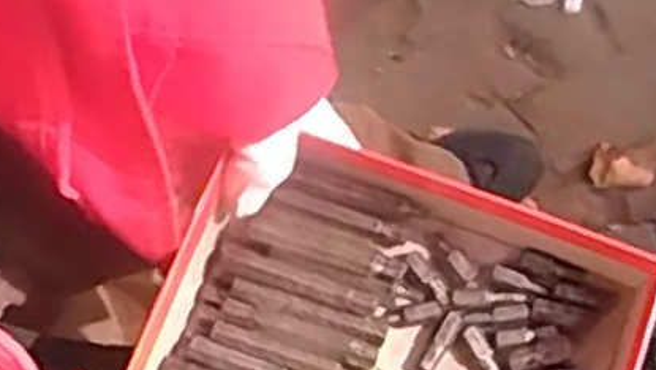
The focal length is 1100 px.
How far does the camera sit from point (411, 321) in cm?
50.8

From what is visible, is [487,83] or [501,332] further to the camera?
[487,83]

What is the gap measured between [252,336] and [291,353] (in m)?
0.02

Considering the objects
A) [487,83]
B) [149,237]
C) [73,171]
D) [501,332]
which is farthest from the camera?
[487,83]

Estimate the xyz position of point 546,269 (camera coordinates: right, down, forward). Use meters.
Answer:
(0.102, 0.040, 0.508)

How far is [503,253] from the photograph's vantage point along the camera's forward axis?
0.52m

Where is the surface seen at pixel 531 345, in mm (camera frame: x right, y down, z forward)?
(93, 74, 497)

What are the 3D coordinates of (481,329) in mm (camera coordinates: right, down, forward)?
(71, 67, 503)

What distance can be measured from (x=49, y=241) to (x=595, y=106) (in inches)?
40.55

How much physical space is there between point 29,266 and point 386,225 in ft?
0.55

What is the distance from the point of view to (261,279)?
50.3cm

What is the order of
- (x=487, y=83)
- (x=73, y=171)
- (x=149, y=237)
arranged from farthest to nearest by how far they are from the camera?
(x=487, y=83) → (x=149, y=237) → (x=73, y=171)

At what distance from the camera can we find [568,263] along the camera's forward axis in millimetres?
508

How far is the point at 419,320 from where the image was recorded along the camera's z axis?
1.666 feet

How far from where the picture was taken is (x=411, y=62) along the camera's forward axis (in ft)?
4.55

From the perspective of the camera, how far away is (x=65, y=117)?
0.37 meters

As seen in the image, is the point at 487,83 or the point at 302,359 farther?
the point at 487,83

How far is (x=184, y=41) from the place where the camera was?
1.435 feet

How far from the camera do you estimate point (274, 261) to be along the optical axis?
0.50 metres

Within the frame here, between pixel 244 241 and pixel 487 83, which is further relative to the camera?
pixel 487 83

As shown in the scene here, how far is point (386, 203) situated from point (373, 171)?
0.063 ft

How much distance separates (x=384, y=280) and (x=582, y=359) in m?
0.10

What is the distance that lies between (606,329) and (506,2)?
0.93 m
